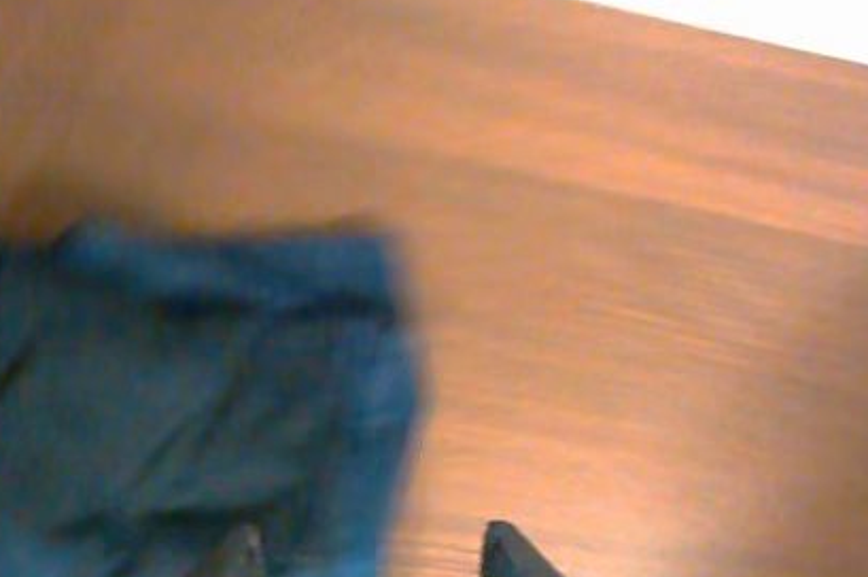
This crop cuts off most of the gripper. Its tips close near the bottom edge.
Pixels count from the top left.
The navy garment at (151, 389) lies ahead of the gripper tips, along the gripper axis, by 23.7 centimetres.
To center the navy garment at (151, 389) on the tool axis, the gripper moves 11.9 centimetres to the left and 12.2 centimetres down.
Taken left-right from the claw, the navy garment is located 11.9 centimetres to the left.
